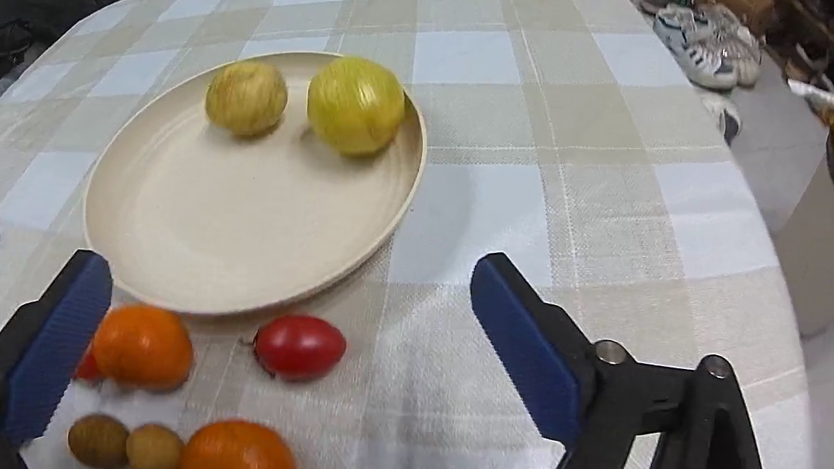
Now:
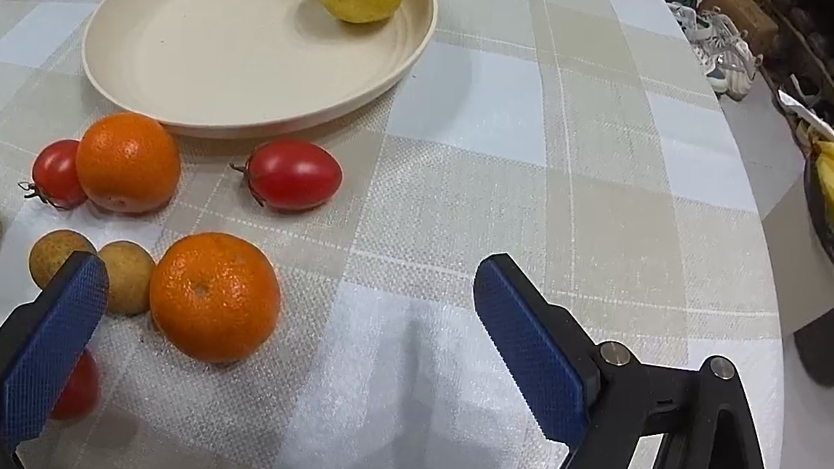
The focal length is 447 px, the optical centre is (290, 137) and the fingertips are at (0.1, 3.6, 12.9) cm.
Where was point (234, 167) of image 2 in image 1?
[244, 342]
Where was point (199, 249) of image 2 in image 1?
[218, 438]
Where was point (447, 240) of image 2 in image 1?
[454, 385]
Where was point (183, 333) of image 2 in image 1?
out of view
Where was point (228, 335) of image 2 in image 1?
out of view
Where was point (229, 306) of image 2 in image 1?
out of view
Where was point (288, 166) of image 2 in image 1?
[294, 342]
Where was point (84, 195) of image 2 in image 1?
[108, 376]
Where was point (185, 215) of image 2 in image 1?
[204, 388]
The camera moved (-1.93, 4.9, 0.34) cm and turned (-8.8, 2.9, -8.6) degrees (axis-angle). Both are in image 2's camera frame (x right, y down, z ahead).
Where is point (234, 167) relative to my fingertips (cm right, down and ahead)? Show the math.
Match in image 1: (244, 342)
Lens distortion: too large to triangulate
Estimated depth ≈ 20.6 cm
Right of the camera = (x - centre x) · depth / focal length = (234 - 290) · 20.6 / 447 = -2.6 cm
Down from the camera = (y - centre y) · depth / focal length = (167 - 137) · 20.6 / 447 = 1.4 cm
Offset = (right, down, depth) - fingertips = (-2.6, 1.4, 20.6) - (0.1, 3.6, 12.9) = (-2.7, -2.2, 7.7) cm
If I closed now, would that point be between the fingertips? no
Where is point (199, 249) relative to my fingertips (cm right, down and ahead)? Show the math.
Match in image 1: (218, 438)
Lens distortion: too large to triangulate
Estimated depth ≈ 14.4 cm
Right of the camera ≈ -3.1 cm
Down from the camera ≈ 3.8 cm
Offset = (right, down, depth) - fingertips = (-3.1, 3.8, 14.4) - (0.1, 3.6, 12.9) = (-3.2, 0.2, 1.5) cm
If I closed now, would that point be between the fingertips? maybe
